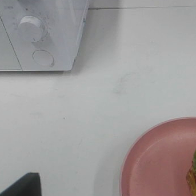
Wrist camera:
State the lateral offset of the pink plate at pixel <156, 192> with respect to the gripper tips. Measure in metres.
0.049 metres to the right
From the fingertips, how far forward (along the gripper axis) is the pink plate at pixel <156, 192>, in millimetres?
~209 millimetres
